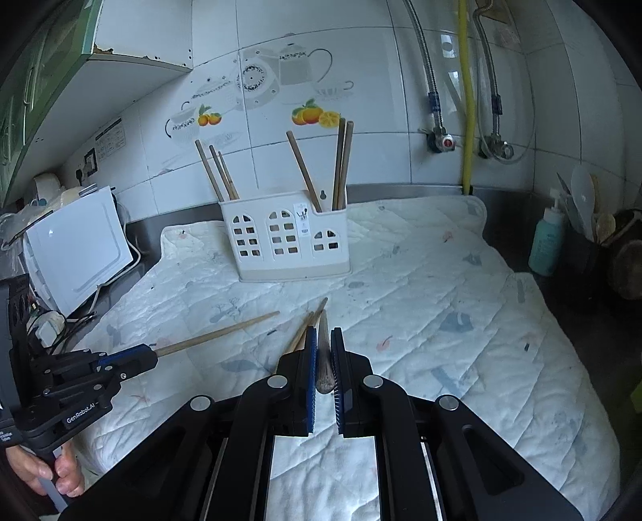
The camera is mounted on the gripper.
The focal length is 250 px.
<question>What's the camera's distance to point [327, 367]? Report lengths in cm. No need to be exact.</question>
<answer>It's 11 cm away.</answer>
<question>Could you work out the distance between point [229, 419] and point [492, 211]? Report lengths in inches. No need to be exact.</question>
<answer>Roughly 23 in.</answer>
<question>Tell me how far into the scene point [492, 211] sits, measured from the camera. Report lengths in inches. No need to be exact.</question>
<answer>Maybe 17 in.</answer>
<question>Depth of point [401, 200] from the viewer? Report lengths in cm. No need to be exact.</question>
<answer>46 cm from the camera.</answer>
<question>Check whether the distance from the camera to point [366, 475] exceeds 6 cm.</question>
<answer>Yep</answer>
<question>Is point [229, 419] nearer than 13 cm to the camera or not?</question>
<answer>Yep</answer>
